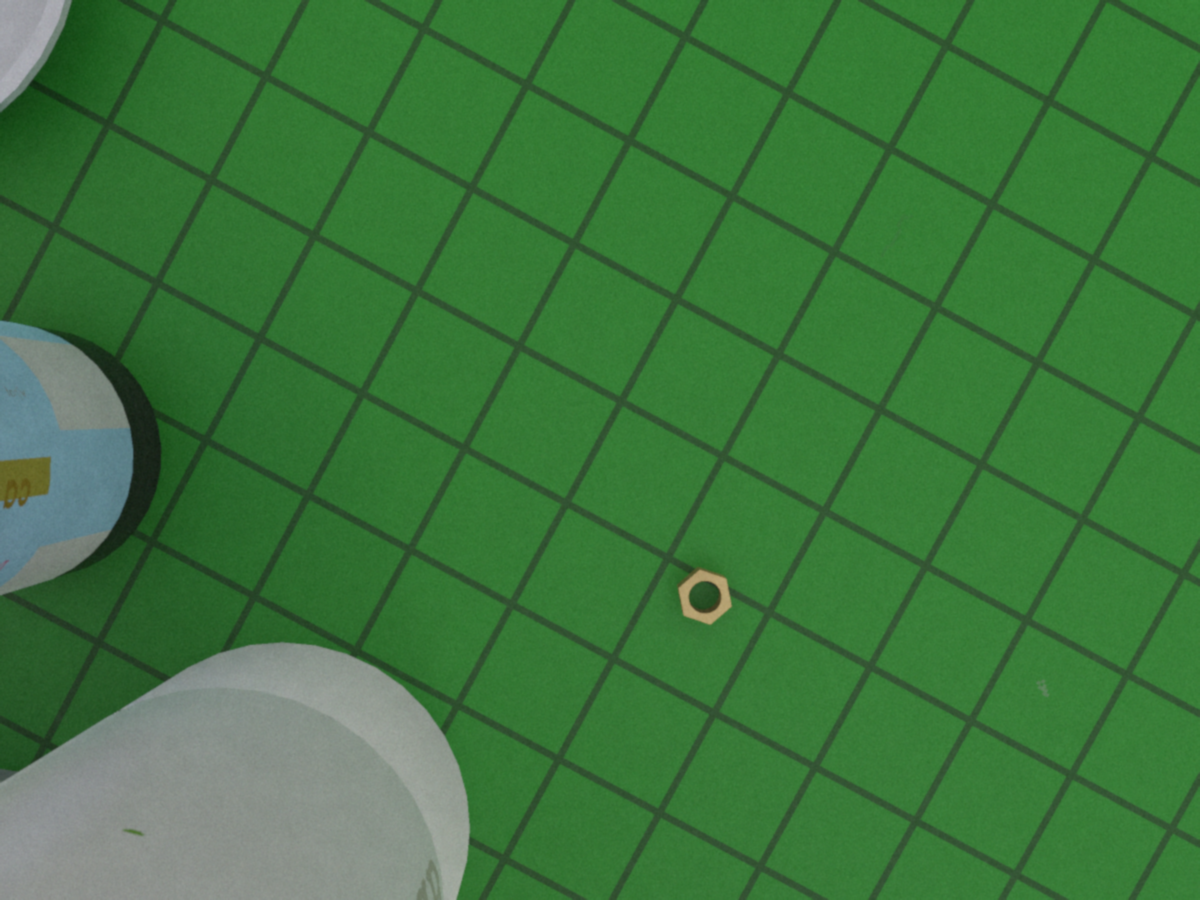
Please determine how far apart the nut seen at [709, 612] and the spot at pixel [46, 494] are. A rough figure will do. 12 cm.
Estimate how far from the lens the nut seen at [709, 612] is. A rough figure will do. 24 cm.
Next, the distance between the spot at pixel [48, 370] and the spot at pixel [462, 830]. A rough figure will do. 11 cm.
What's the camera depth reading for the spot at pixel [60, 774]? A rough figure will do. 16 cm.
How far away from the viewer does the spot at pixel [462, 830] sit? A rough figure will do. 23 cm.
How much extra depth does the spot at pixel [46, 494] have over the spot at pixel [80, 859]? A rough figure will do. 6 cm.
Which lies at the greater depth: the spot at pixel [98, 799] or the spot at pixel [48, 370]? The spot at pixel [48, 370].
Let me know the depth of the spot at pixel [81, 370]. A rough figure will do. 22 cm.
